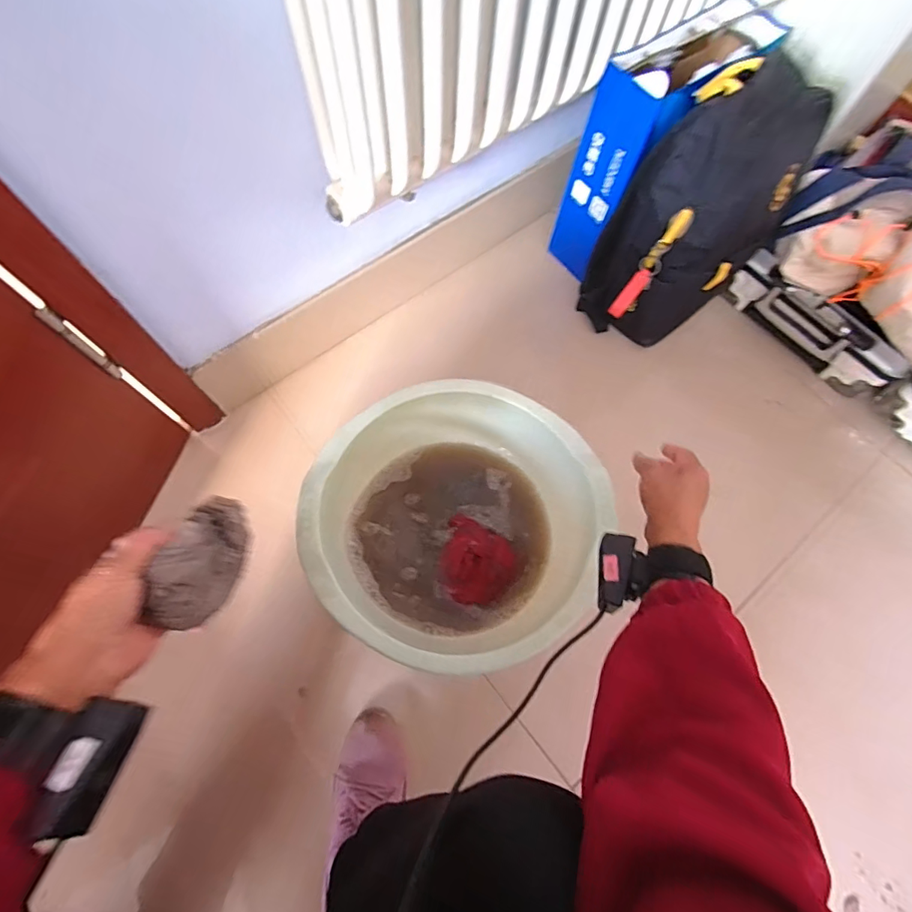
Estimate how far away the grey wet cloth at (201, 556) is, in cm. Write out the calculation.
Edges: (240, 502), (145, 626)
Real size ~ 12.3 cm
Size in pixels = sqrt((240 - 145)**2 + (626 - 502)**2) = 156 px
Focal length ~ 470 px
Distance = focal length * real size / size in pixels = 470 * 12.3 / 156 = 37.1 cm
